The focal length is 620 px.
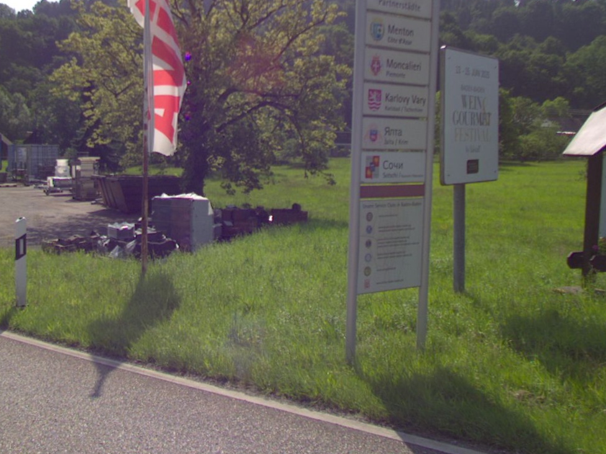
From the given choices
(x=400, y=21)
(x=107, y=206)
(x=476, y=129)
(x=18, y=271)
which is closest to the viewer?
(x=400, y=21)

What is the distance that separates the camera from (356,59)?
4869mm

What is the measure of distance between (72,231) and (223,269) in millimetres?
10328

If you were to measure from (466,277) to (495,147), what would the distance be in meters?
76.4

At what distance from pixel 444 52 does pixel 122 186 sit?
61.6ft

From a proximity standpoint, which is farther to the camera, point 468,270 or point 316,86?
point 316,86

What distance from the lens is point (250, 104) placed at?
23216 millimetres

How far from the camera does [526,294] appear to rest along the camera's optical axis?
27.0 feet

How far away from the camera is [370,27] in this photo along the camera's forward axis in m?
4.94

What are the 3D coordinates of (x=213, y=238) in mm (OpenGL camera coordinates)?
(-1851, -242, -12790)

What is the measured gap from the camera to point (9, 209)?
81.9 ft

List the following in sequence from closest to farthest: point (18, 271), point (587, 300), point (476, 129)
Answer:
point (587, 300) → point (18, 271) → point (476, 129)

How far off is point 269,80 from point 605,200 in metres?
14.8

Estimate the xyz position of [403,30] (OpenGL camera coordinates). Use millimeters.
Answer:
(797, 1545, -5149)

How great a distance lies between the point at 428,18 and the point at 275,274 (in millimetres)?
4552

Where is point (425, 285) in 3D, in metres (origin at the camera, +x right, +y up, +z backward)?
(1.48, -0.69, -8.29)

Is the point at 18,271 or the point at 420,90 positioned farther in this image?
the point at 18,271

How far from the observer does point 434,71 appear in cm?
539

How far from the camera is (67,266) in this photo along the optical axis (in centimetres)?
1009

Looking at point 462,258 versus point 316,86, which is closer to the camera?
point 462,258

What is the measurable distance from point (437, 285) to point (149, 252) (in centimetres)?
482

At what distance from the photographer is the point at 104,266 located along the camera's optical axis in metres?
9.76

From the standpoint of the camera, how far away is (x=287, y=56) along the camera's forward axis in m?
22.5
